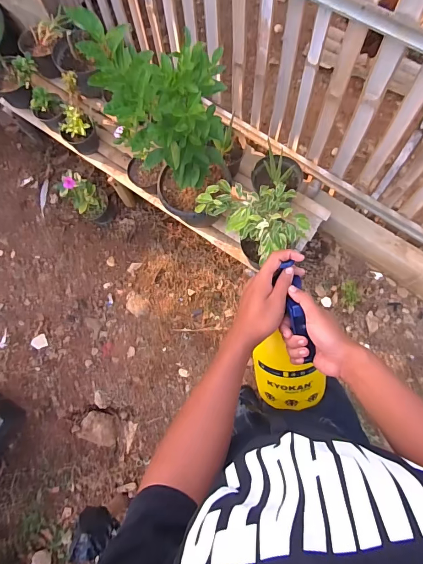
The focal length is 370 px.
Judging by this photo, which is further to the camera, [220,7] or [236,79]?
[236,79]

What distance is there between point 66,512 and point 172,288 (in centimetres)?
97.3

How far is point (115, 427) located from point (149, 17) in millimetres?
1551

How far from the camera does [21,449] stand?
58.36 inches

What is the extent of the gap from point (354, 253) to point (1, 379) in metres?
1.536

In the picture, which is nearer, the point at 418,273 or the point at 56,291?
the point at 418,273

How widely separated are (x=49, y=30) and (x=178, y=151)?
1.077 meters

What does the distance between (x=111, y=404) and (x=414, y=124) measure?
1.403 meters

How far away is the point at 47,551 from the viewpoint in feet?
4.586

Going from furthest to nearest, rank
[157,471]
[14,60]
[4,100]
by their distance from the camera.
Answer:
[4,100] → [14,60] → [157,471]

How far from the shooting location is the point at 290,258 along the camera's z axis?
55.8 centimetres

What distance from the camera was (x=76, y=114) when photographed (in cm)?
136.0

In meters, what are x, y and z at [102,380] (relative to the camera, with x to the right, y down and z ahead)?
(-0.440, 0.397, 1.492)

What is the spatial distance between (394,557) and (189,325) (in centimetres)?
129.5

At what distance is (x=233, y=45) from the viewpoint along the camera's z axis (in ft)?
3.851

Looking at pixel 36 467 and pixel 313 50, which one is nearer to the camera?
pixel 313 50

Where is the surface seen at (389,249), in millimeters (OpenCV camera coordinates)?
(654, -120, 1353)

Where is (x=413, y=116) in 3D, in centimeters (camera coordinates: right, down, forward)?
(52.8, -43.3, 96.3)

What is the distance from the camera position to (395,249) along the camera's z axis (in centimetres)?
133.2

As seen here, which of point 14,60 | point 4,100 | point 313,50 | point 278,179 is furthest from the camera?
point 4,100

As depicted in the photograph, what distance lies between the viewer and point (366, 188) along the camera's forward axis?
129.7cm

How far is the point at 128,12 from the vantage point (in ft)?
4.671

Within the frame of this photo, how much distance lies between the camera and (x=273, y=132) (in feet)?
4.536
